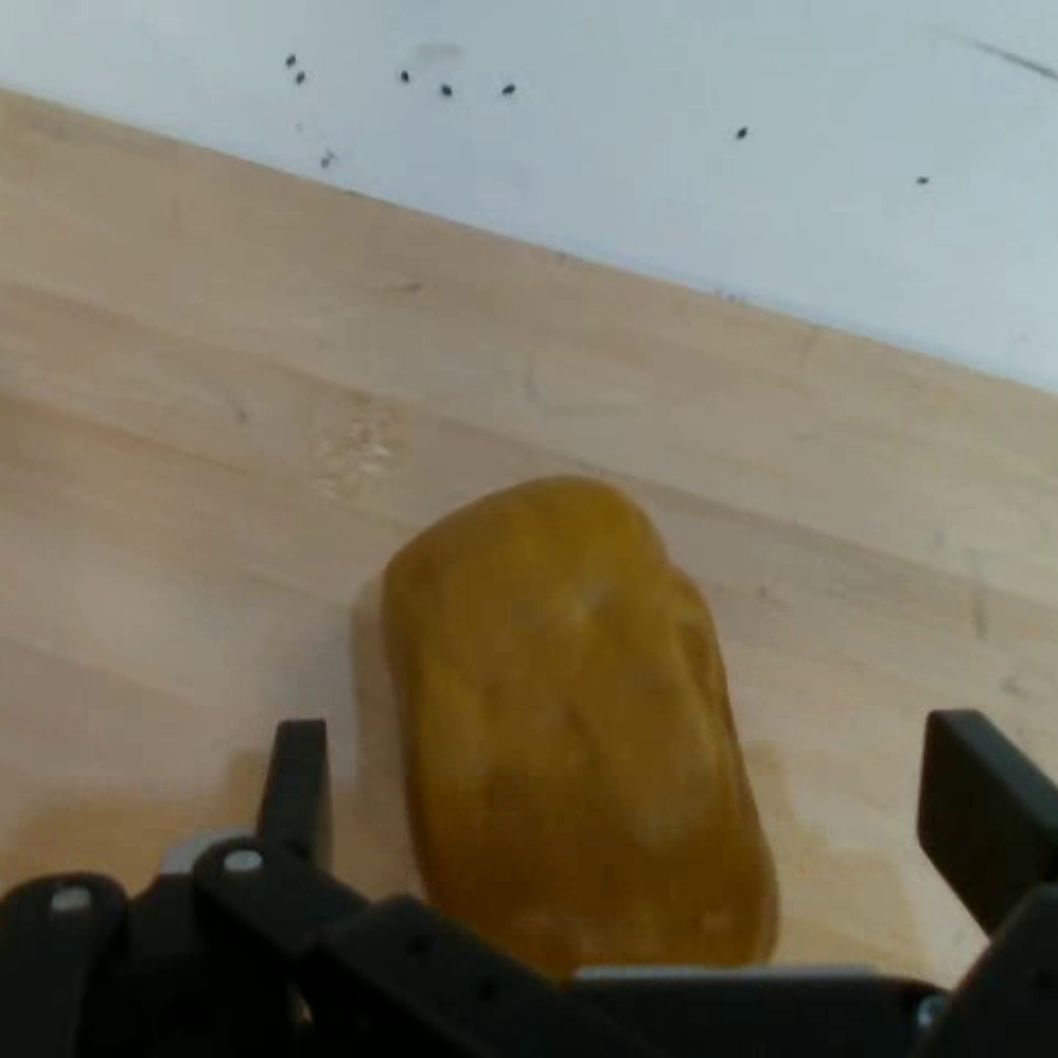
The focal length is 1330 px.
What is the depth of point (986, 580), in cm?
26.0
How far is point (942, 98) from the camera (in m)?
0.322
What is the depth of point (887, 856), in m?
0.244
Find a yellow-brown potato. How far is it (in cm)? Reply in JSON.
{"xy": [580, 717], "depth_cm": 20.4}
